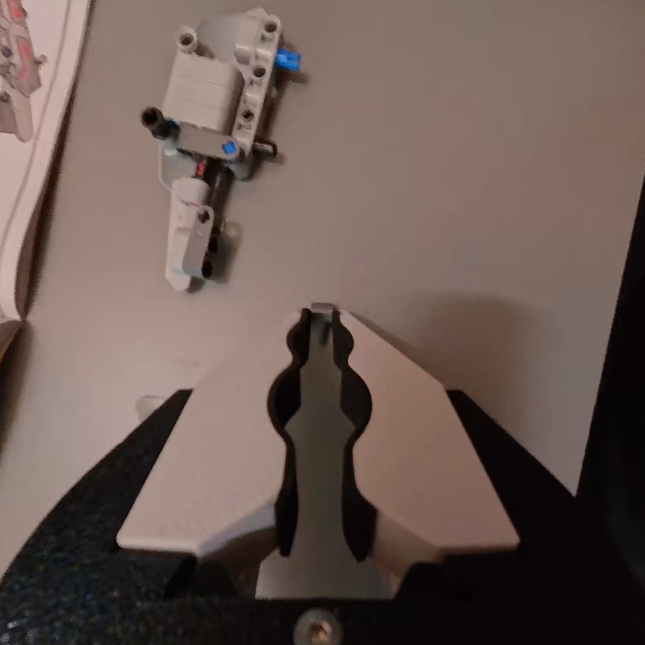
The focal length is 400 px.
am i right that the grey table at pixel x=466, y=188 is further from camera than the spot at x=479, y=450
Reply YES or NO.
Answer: YES
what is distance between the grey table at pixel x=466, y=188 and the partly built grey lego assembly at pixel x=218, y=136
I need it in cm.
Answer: Estimated: 9.5 cm.
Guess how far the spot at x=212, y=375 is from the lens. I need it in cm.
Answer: Close to 10.2 cm.
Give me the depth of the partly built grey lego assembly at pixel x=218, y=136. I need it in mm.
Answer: Roughly 144 mm from the viewpoint.
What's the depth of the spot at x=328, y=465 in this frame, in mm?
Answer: Somewhere near 148 mm.
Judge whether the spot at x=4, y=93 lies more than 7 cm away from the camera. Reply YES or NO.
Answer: YES
